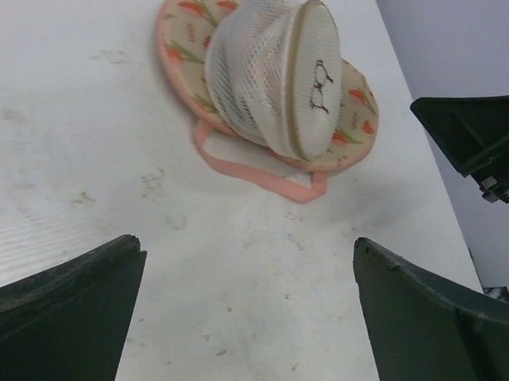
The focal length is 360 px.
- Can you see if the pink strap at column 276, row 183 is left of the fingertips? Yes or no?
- No
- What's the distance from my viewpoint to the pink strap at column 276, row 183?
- Approx. 0.448 m
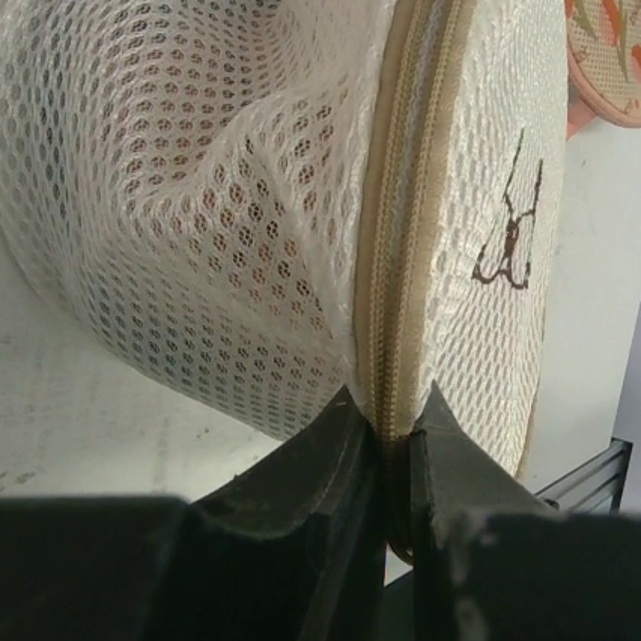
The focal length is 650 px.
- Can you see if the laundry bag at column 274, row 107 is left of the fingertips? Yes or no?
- Yes
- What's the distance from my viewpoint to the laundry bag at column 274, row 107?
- Approx. 0.119 m
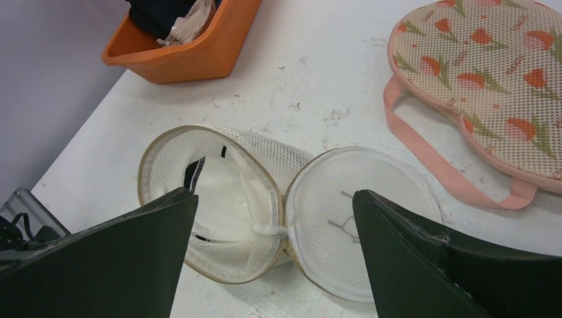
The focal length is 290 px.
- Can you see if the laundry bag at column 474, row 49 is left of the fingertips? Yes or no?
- No
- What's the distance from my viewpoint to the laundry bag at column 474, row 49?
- Approx. 0.326 m
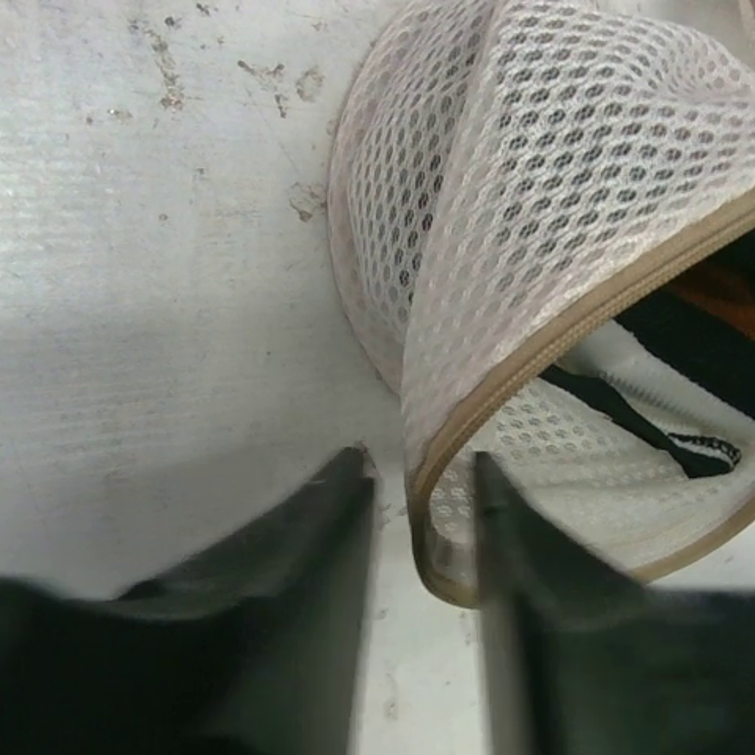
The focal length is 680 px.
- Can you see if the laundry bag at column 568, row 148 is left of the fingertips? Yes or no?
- No
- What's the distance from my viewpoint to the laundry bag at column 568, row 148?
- Approx. 0.115 m
